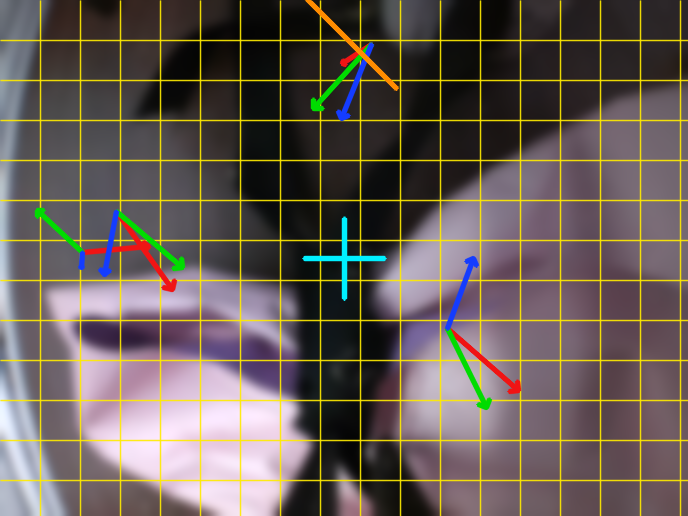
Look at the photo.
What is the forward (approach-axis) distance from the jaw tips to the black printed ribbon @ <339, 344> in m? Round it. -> 0.01
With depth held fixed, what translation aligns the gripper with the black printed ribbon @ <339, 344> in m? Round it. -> left 0.00; up 0.03
